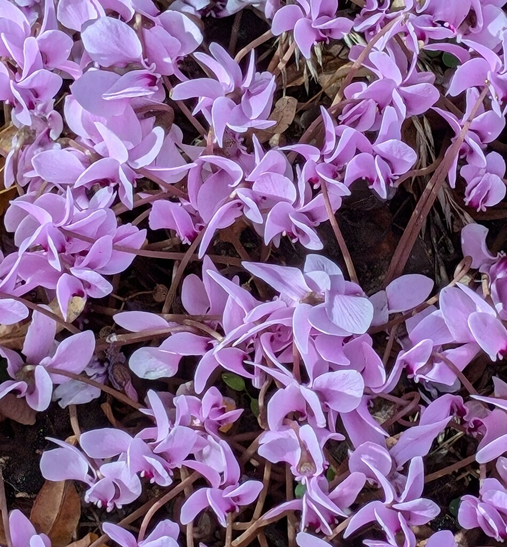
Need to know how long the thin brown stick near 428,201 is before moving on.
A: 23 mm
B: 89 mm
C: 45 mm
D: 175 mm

B: 89 mm

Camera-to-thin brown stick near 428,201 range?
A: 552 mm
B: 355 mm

B: 355 mm

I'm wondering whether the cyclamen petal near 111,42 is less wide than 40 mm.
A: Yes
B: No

A: Yes

